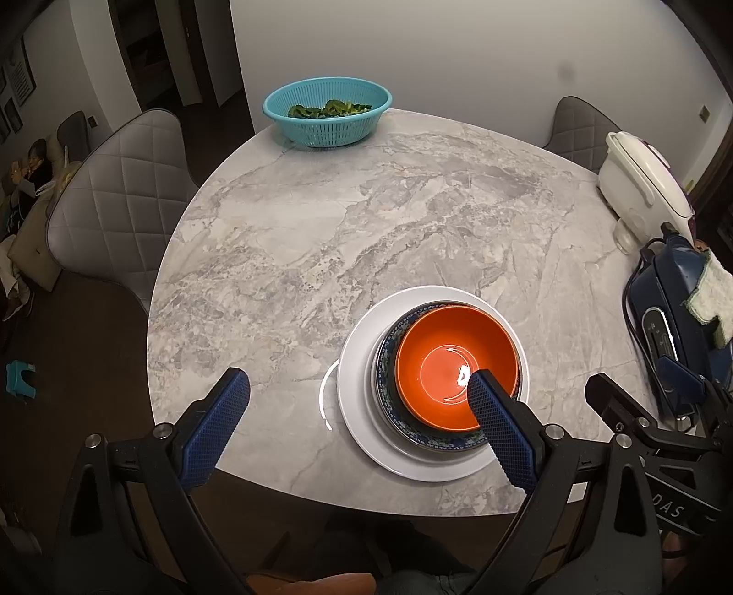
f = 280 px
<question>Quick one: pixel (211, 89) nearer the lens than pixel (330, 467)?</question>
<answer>No</answer>
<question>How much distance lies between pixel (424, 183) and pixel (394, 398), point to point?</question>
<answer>37.0 cm</answer>
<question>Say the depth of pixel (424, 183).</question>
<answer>45.5 cm</answer>
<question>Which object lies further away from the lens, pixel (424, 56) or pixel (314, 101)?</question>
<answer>Pixel (424, 56)</answer>
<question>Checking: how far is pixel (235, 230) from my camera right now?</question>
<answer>39.8 cm</answer>
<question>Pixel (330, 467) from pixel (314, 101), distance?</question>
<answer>70.0 cm</answer>
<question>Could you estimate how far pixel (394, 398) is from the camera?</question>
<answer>23.0 cm</answer>
